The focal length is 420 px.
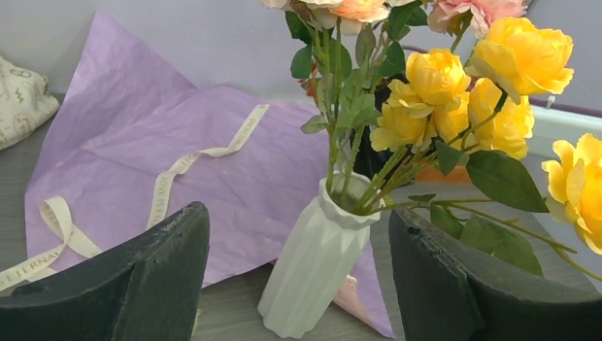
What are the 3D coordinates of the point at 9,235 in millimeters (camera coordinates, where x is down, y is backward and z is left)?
(82, -527, 367)

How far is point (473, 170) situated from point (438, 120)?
40 millimetres

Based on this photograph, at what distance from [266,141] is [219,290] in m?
0.34

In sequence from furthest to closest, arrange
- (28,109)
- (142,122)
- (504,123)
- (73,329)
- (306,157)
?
(306,157)
(142,122)
(28,109)
(504,123)
(73,329)

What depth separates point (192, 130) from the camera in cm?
77.6

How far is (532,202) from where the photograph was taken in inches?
9.51

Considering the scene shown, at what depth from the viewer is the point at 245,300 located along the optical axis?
56.7 centimetres

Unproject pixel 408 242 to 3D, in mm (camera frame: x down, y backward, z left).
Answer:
(20, -118, -30)

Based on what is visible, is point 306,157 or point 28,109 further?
point 306,157

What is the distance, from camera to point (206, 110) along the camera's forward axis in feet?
2.69

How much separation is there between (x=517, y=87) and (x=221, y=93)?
0.72 meters

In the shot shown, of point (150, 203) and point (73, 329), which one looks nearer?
point (73, 329)

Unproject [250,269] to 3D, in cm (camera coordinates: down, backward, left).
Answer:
(13.5, -57.5, 6.9)

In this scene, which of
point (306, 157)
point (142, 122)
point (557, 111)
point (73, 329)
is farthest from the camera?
point (306, 157)

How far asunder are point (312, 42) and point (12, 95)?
0.54 m

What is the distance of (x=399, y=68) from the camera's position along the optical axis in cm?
34.9

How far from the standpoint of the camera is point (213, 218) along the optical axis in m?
0.63

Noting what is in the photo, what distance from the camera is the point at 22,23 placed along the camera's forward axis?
0.67 metres

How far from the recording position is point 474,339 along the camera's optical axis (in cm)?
7.4

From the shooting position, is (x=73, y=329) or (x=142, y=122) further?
(x=142, y=122)

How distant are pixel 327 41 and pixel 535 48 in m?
0.15

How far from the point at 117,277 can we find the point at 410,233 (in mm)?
75

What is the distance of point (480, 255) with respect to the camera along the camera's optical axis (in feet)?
0.31
